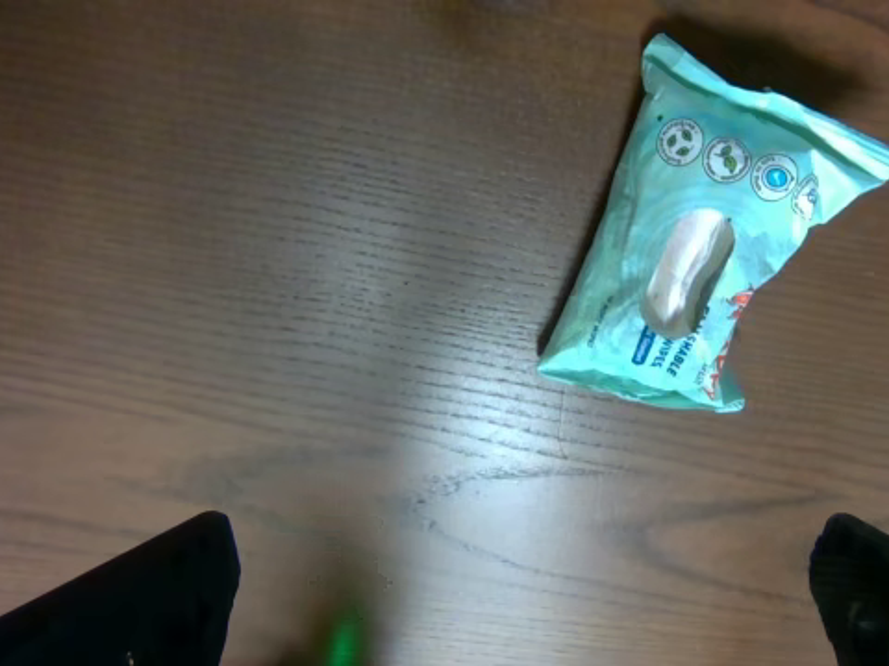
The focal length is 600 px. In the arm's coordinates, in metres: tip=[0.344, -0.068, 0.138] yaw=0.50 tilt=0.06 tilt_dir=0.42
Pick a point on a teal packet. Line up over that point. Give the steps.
Teal packet: pixel (743, 167)
Going straight down, the gripper lands at: (497, 248)
Error right in the image ≈ 0.074 m
Error up in the image ≈ 0.037 m
Image right, in the arm's axes = (cos(yaw), sin(yaw)) = (cos(0.50), sin(0.50)) = (0.878, 0.479)
Image up, in the arm's axes = (-sin(yaw), cos(yaw)) = (-0.479, 0.878)
Move = error right × image right + error up × image up = 0.074 × (0.878, 0.479) + 0.037 × (-0.479, 0.878) = (0.047, 0.068) m
New position = tip + move = (0.344, -0.068) + (0.047, 0.068) = (0.391, 0.000) m
Length of the move = √(0.047² + 0.068²) = 0.083 m
Already lined up (within 0.02 m)? 0.083 ≥ 0.02, so no
